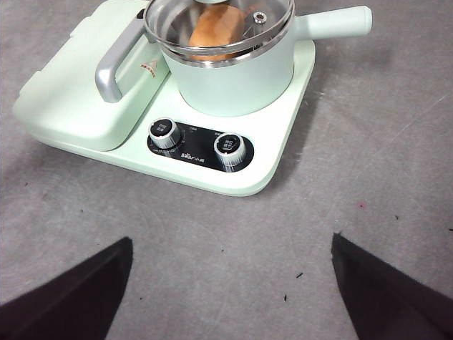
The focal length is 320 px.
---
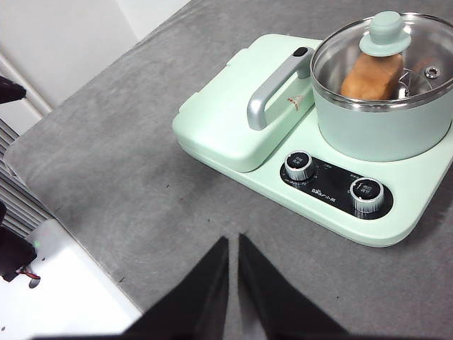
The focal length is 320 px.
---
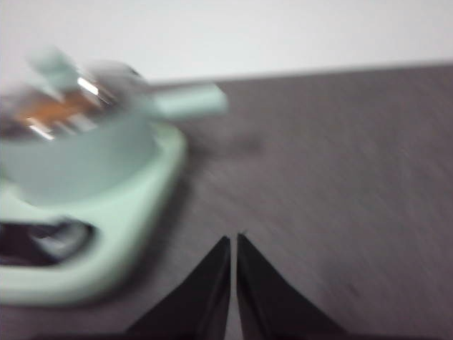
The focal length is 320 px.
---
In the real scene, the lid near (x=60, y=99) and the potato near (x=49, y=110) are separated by 17 millimeters, point to point.
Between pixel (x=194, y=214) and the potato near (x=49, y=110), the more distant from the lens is pixel (x=194, y=214).
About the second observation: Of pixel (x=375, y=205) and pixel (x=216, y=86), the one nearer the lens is pixel (x=375, y=205).
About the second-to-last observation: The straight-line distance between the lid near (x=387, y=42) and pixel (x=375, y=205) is 166 millimeters.
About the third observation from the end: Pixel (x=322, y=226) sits 359 millimeters from the camera.
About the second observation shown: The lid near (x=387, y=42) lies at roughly 323 millimeters from the camera.
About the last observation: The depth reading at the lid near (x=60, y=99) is 322 millimeters.
